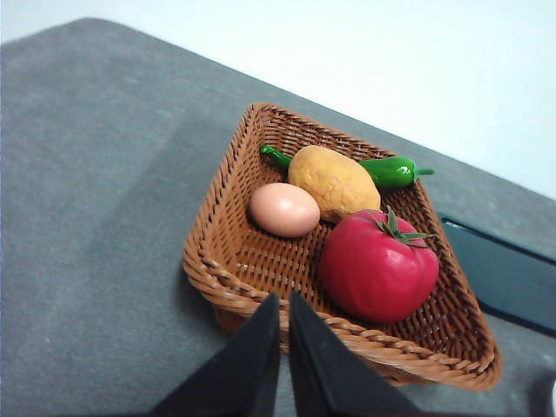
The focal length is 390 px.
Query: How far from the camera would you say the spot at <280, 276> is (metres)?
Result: 0.296 metres
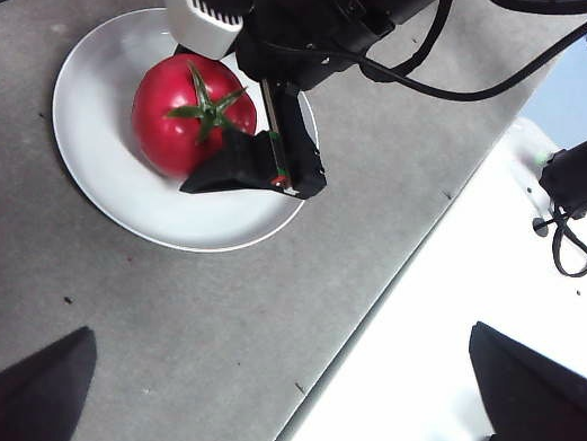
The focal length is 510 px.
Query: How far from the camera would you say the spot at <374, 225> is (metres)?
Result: 0.419 metres
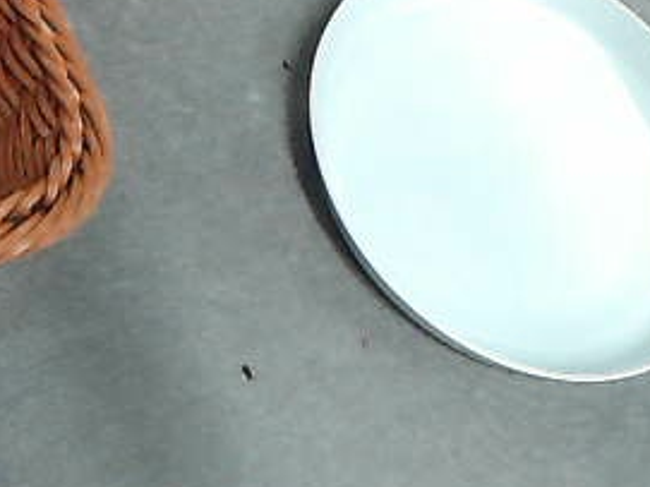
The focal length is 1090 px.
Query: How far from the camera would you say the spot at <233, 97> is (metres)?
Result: 0.400 metres
